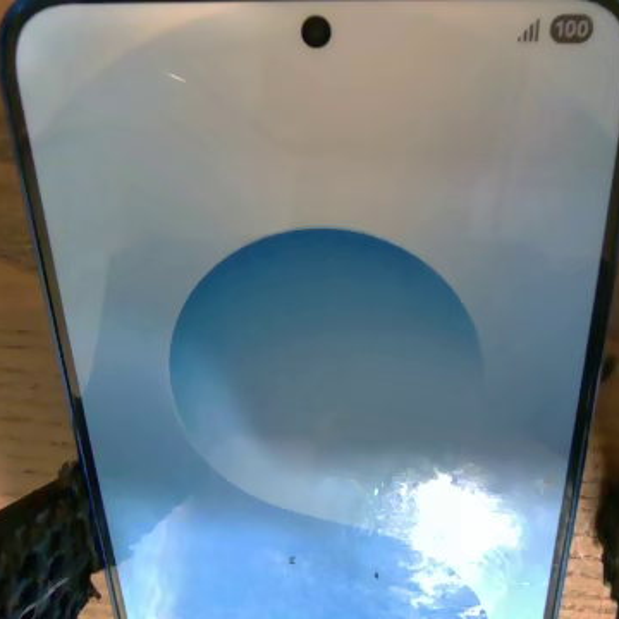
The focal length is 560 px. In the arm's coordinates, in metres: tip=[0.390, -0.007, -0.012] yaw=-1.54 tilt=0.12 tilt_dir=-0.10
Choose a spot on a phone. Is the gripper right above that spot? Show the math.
Phone: pixel (317, 346)
Spot straight below the gripper: (349, 507)
Error right in the image ≈ -0.004 m
Error up in the image ≈ 0.032 m
Image right, in the arm's axes = (cos(yaw), sin(yaw)) = (cos(-1.54), sin(-1.54)) = (0.031, -1.000)
Image up, in the arm's axes = (-sin(yaw), cos(yaw)) = (1.000, 0.031)
Move = error right * image right + error up * image up = -0.004 * (0.031, -1.000) + 0.032 * (1.000, 0.031) = (0.032, 0.005) m
Target = tip + move = (0.390, -0.007) + (0.032, 0.005) = (0.422, -0.002) m
Length of the move = sqrt(0.032^2 + 0.005^2) = 0.032 m
Lined up (within 0.02 m)? 0.032 >= 0.02, so no
